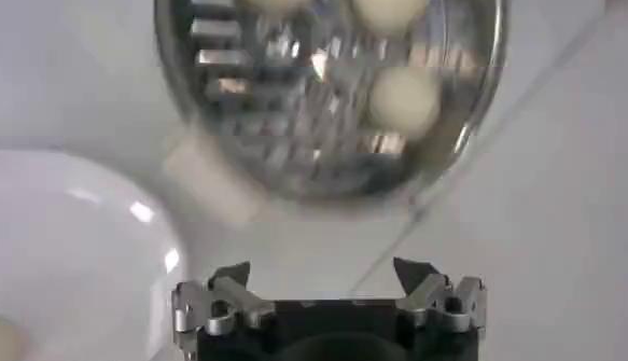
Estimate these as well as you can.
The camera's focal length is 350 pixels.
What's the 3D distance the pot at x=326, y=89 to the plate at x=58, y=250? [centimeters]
35.4cm.
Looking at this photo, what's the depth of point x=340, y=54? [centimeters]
33.5cm.
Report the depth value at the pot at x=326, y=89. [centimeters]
33.7cm.
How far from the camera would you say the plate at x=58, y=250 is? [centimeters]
39.4cm.
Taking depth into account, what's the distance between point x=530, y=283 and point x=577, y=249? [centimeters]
14.7cm.
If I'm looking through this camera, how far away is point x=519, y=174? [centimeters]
67.3cm.
